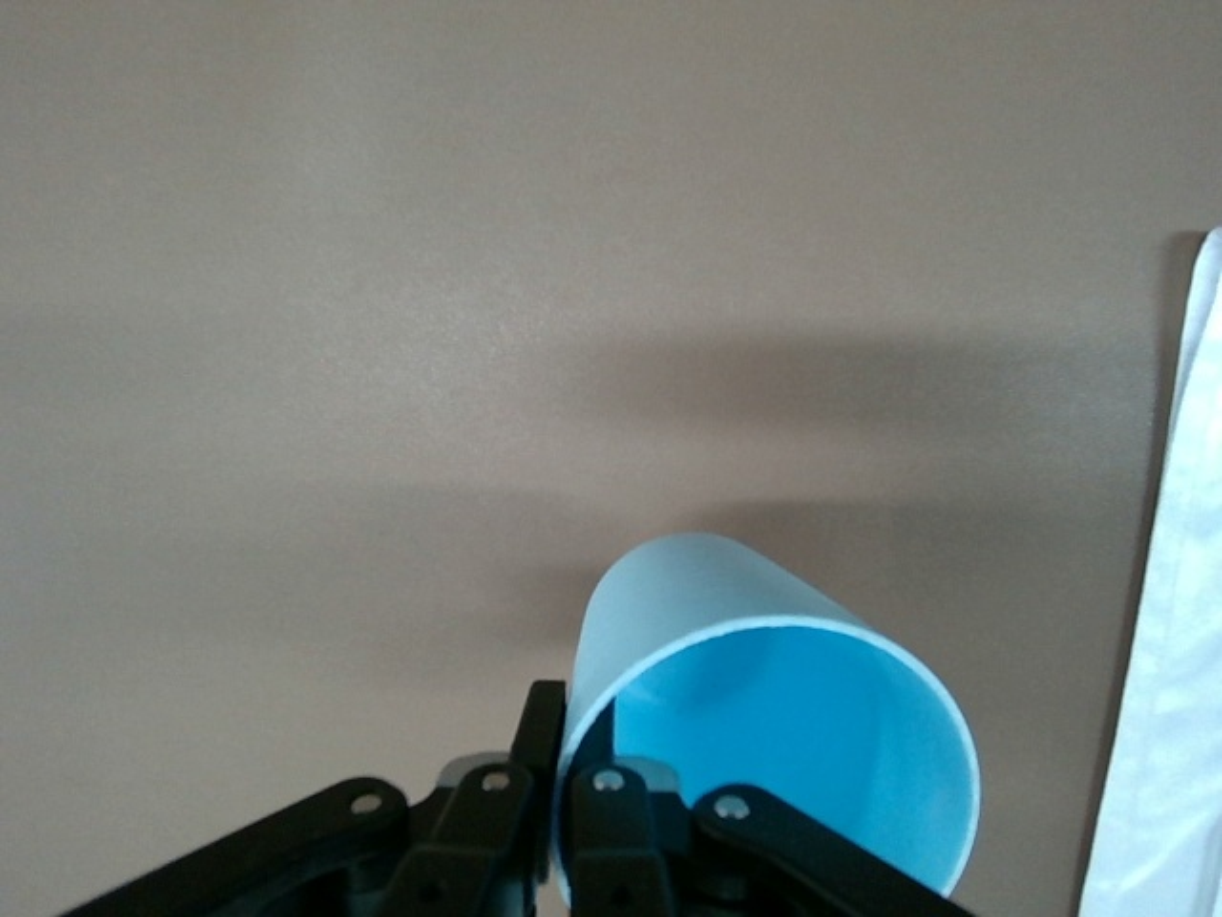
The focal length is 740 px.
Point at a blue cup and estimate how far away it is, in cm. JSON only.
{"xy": [739, 679], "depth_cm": 22.2}
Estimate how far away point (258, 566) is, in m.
0.275
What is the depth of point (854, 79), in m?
0.241
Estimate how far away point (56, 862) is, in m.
0.296
